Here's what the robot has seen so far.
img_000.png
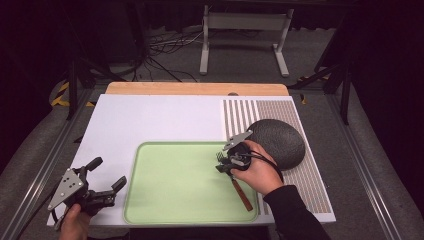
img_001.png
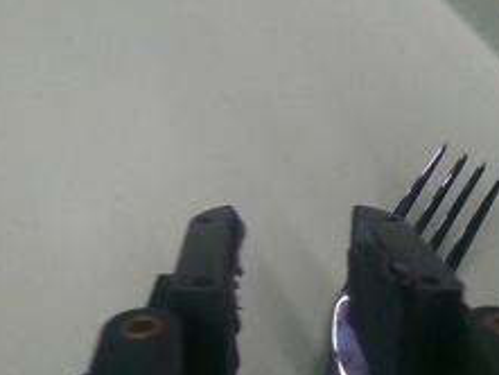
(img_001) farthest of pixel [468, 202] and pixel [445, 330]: pixel [468, 202]
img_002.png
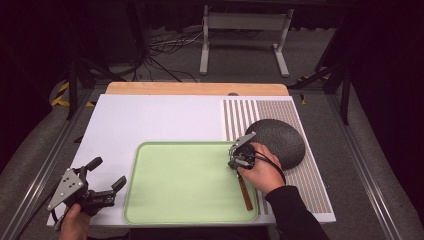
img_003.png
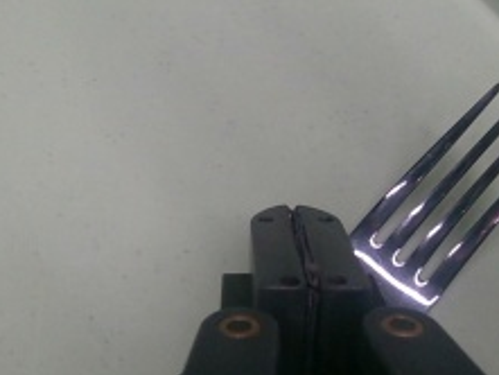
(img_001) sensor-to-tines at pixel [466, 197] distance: 14.7 centimetres
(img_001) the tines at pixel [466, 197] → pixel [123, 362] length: 11.9 centimetres
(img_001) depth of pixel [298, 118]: 16.3 centimetres
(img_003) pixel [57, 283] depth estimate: 11.6 centimetres
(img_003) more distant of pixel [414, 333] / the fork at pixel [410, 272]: the fork at pixel [410, 272]
